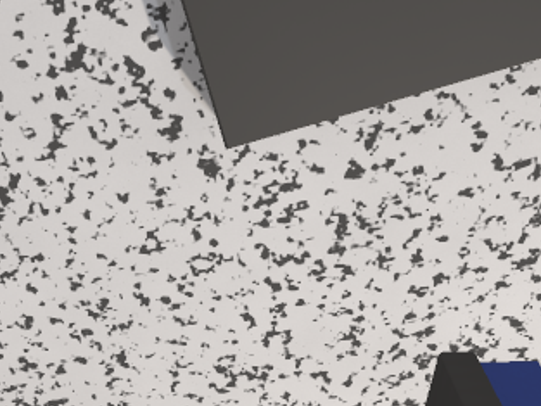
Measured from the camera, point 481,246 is 10.1 inches away.
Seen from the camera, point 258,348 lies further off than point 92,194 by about 1.7 inches.
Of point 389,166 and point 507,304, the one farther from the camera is point 507,304.
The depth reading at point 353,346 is 10.7 inches.
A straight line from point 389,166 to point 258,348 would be 3.3 inches long.
